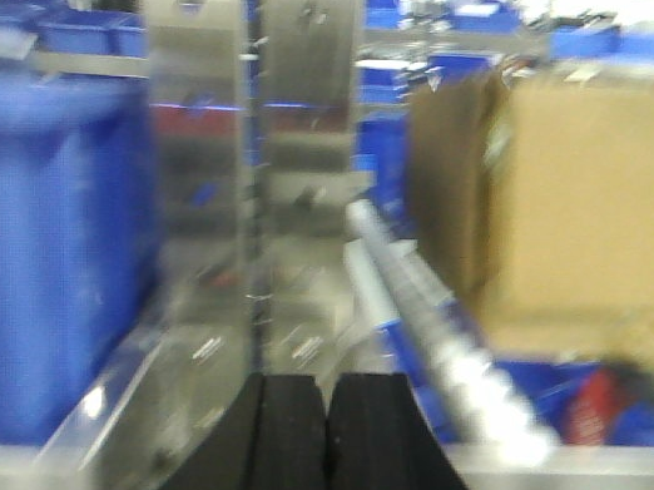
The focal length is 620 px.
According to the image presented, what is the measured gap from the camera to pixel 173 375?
1.154 feet

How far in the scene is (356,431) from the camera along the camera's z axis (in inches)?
3.67

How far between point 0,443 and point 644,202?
37.4 cm

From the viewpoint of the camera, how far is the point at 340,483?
0.08m

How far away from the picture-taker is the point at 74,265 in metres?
0.28

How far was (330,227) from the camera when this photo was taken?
1.110 feet

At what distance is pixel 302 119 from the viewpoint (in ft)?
1.03

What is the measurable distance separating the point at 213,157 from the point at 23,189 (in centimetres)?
9.0

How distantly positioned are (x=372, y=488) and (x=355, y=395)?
0.075 feet

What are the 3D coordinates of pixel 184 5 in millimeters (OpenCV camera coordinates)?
(-65, -110, 282)

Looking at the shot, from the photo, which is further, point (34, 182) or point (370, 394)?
point (34, 182)

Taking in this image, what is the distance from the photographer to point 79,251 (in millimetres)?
294

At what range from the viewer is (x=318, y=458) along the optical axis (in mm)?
90

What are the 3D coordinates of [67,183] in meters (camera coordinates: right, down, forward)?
(-0.114, -0.027, 0.270)

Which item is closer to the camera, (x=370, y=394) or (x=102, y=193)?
(x=370, y=394)

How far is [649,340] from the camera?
0.41 meters

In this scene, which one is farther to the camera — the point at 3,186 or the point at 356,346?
the point at 356,346

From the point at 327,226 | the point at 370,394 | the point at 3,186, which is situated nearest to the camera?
the point at 370,394

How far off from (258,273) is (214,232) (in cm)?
3.6

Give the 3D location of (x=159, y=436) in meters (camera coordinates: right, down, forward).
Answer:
(-0.096, 0.110, 0.355)

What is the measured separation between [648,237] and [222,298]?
0.866 ft

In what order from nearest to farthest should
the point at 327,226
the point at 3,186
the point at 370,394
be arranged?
the point at 370,394, the point at 3,186, the point at 327,226

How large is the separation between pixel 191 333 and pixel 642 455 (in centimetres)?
22.7
